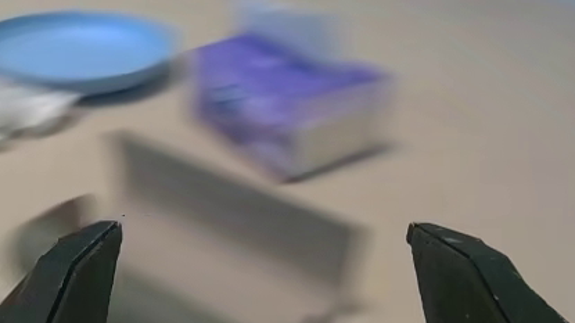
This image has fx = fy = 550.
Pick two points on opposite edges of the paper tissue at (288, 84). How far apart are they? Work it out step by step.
True size ≈ 14.2 cm
Endpoints: (227, 38), (374, 149)
Apparent size = √((374 − 227)² + (149 − 38)²) = 184 px
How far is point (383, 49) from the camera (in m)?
0.639
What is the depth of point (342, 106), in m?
0.375
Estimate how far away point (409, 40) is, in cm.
67.5
